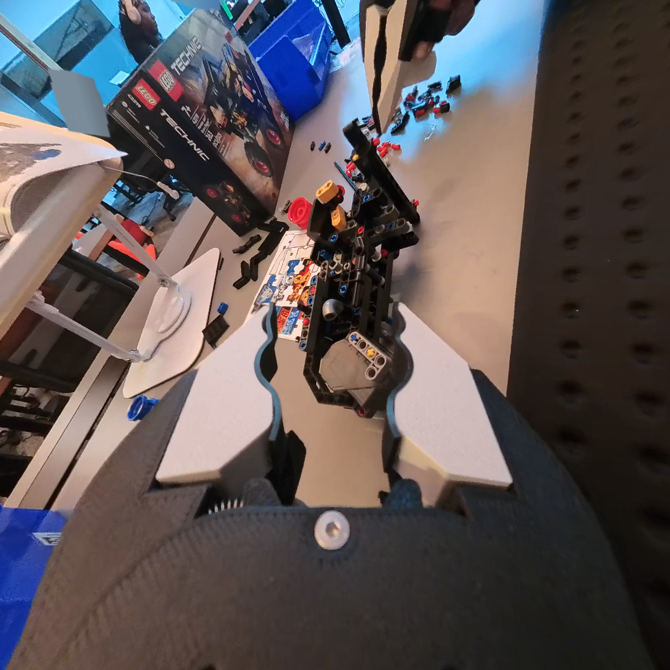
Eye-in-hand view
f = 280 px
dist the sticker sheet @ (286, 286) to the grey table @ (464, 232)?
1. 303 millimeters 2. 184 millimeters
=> 2. 184 millimeters
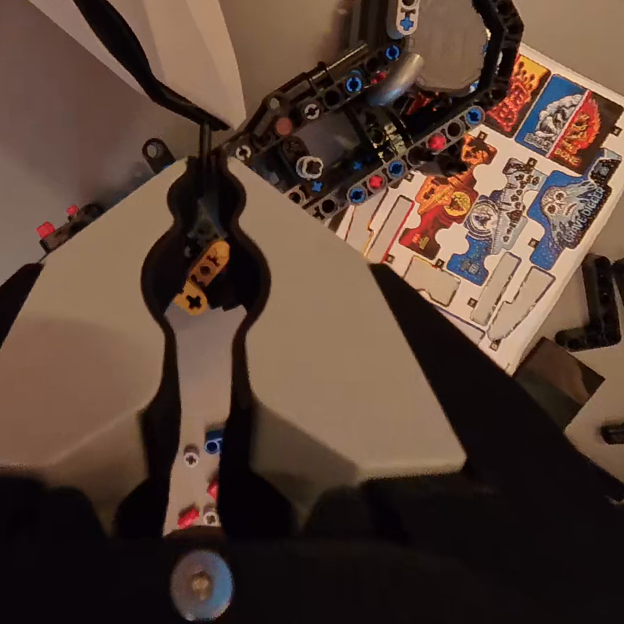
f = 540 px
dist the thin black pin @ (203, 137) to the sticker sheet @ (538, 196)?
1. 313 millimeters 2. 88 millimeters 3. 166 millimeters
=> 3. 166 millimeters
